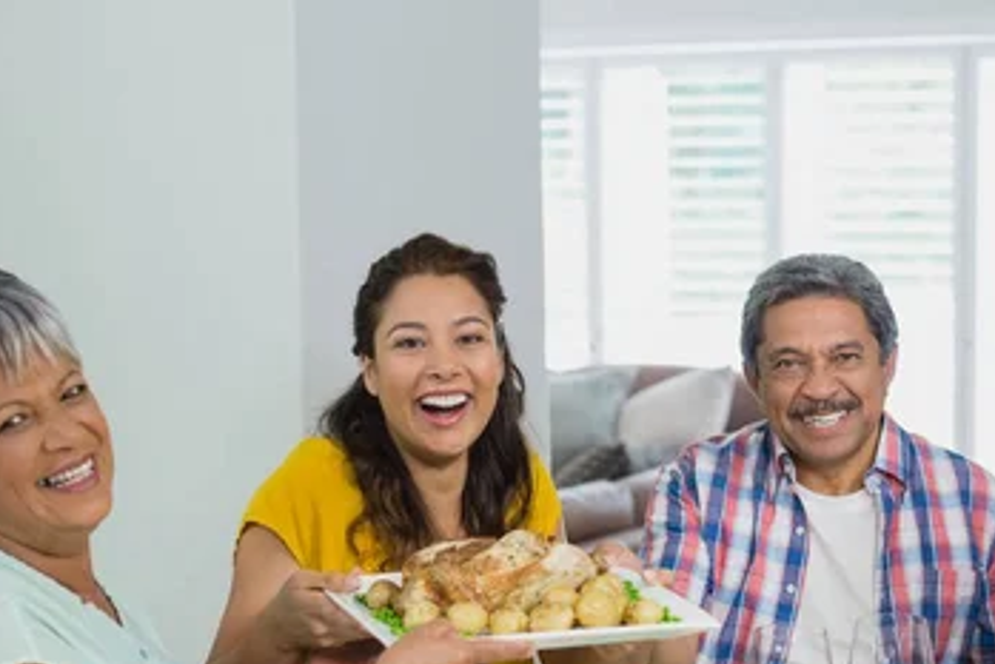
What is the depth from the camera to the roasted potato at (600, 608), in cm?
215.7
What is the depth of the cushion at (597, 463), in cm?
731.6
